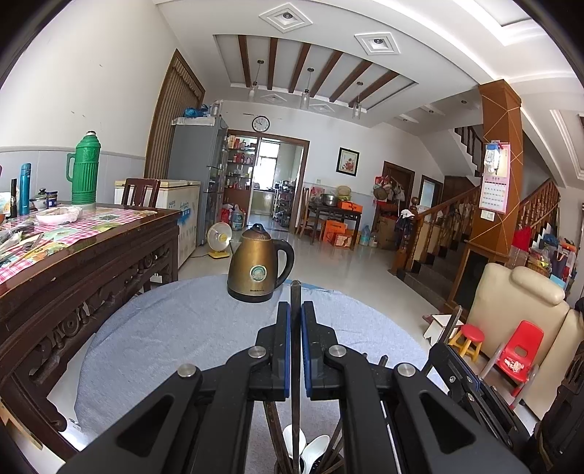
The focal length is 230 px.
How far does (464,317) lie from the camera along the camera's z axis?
1.646 meters

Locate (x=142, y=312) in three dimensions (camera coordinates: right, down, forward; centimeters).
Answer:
(-39.7, 16.6, 48.7)

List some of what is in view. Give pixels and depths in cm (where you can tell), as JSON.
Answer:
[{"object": "kettle", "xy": [257, 264], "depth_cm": 65.9}, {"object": "dark chopstick", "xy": [295, 361]}, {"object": "grey-clothed bench", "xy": [183, 328], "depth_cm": 48.1}]

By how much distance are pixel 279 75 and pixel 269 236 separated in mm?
3480

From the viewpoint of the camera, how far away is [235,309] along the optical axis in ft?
2.021

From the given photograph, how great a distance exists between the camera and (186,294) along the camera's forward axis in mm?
637

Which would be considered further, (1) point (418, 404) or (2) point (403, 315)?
(2) point (403, 315)

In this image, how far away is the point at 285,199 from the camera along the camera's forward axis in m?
4.941

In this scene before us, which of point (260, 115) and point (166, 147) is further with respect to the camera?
point (260, 115)

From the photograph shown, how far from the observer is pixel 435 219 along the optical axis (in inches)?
113.53

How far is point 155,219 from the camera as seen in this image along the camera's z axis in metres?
0.674

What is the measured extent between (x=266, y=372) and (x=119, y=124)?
2.251m

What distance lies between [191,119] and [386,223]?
14.255 feet

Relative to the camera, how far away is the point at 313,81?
2.845 metres

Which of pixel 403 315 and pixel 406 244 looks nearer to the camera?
pixel 403 315

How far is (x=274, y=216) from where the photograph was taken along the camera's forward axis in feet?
16.570

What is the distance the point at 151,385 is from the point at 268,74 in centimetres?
392.5

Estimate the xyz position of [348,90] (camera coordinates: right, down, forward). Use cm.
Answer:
(94.4, -268.3, 296.2)
